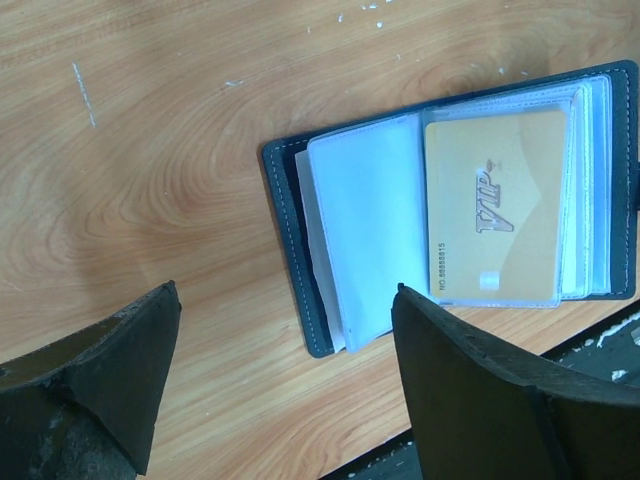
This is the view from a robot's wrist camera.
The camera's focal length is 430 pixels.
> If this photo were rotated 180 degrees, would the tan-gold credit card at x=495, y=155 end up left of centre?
Yes.
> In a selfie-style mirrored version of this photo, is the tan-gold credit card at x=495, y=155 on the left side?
Yes.
